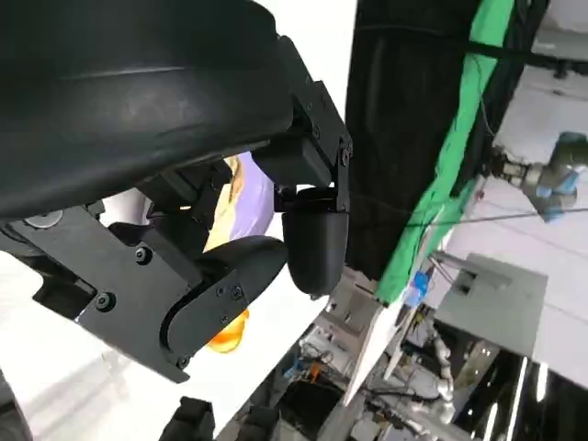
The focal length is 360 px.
**Tell which is farther away: the surface at (548, 192) or the surface at (439, 310).**
surface at (439, 310)

**What's the range from the camera to the surface at (453, 24)? Answer in centimetres.**
77

**How far off is the surface at (520, 251) from whoever took this picture? Answer in centimetres.**
196

**Tell me whether the surface at (532, 282) is closer to the camera than the surface at (487, 232). True or false?**
true

